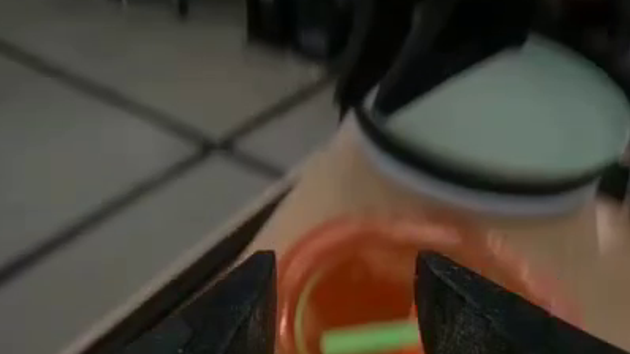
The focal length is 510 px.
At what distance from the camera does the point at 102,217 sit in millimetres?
1870

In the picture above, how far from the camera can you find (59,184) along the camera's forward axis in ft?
6.594

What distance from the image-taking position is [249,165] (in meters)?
2.225

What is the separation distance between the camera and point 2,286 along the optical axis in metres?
1.564

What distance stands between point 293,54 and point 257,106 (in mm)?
744

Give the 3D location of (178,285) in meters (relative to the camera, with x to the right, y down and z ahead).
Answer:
(-0.120, 0.095, 0.445)

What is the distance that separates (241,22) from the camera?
12.005 feet

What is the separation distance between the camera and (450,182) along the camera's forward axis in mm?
322

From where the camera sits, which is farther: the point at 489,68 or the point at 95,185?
the point at 95,185

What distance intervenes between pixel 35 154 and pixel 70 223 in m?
0.535

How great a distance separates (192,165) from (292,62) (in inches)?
48.70

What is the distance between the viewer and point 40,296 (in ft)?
5.062

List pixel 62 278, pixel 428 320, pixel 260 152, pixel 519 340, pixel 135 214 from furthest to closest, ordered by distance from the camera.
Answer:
pixel 260 152 → pixel 135 214 → pixel 62 278 → pixel 428 320 → pixel 519 340

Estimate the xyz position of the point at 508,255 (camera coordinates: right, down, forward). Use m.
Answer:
(0.112, 0.045, 0.296)

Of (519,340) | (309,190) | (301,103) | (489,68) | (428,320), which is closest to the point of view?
(519,340)

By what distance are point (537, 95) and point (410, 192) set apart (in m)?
0.128

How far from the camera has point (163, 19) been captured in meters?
3.565

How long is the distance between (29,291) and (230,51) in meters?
2.062

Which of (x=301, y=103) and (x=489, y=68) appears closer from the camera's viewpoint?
(x=489, y=68)

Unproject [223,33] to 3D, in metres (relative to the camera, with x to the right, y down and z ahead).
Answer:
(-0.615, -0.965, 3.470)

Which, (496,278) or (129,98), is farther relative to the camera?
(129,98)

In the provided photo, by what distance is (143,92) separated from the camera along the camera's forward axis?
2.701 m

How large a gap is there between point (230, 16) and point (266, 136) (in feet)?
5.460
